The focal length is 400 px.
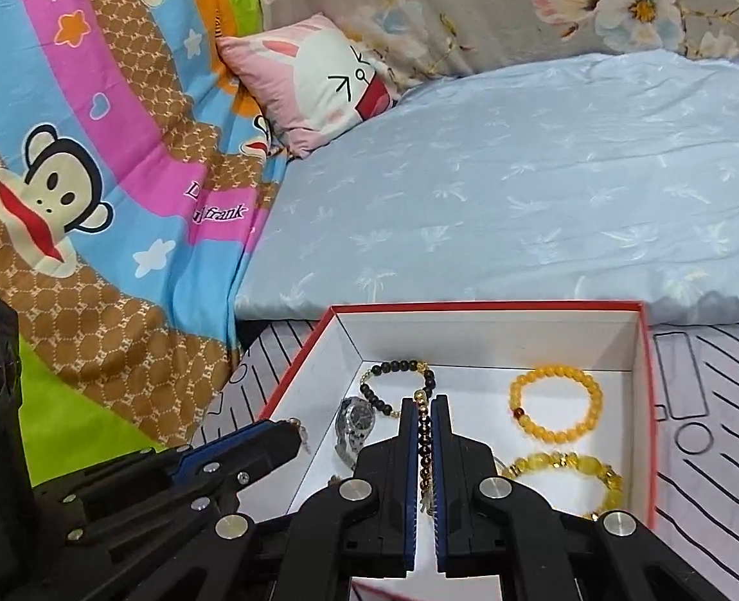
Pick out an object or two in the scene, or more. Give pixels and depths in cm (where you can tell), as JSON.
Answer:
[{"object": "orange bead bracelet", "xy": [555, 402]}, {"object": "black bead bracelet", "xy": [398, 385]}, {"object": "red box", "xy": [488, 306], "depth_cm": 25.2}, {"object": "clear yellow bracelet", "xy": [565, 469]}, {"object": "silver watch", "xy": [356, 427], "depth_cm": 28.6}, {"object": "cartoon monkey blanket", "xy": [70, 189]}]

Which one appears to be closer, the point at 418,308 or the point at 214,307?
the point at 418,308

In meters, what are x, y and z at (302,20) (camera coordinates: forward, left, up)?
(0.872, 0.209, 0.750)

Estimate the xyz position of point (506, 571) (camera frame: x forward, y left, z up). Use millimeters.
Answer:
(59, -24, -51)

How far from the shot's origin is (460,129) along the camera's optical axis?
0.614m

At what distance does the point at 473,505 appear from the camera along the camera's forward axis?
0.239ft

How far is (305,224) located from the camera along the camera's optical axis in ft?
1.717

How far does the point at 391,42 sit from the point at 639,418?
1024mm

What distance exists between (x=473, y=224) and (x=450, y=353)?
0.152 meters

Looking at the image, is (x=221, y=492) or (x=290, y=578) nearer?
(x=290, y=578)

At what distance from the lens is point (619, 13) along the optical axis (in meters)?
0.598

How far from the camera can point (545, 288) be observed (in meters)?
0.279

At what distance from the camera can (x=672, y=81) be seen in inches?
20.90

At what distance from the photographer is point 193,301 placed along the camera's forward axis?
455 millimetres

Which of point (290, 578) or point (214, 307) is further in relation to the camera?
point (214, 307)

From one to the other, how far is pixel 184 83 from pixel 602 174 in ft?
2.321

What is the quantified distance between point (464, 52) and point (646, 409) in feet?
3.184

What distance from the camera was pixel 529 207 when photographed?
36.8cm
